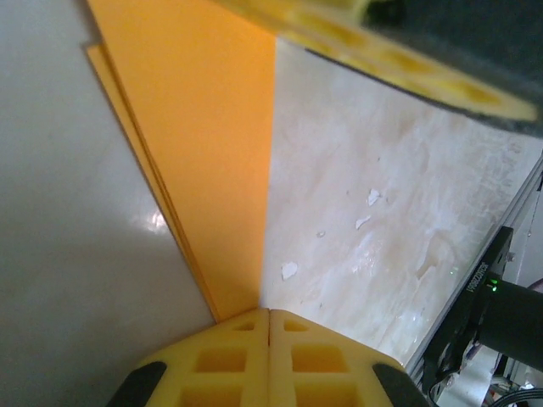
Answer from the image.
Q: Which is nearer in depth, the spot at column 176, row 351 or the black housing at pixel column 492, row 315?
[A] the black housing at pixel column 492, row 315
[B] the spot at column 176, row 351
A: [B]
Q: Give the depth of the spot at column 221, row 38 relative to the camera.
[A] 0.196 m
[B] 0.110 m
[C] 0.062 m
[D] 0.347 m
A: [C]
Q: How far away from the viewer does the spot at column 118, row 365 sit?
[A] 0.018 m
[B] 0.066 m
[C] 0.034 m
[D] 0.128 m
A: [B]
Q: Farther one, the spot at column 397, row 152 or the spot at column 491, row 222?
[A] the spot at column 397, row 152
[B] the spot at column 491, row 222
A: [B]
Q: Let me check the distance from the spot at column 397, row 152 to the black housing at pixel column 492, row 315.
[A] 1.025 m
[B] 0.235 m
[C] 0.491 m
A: [B]
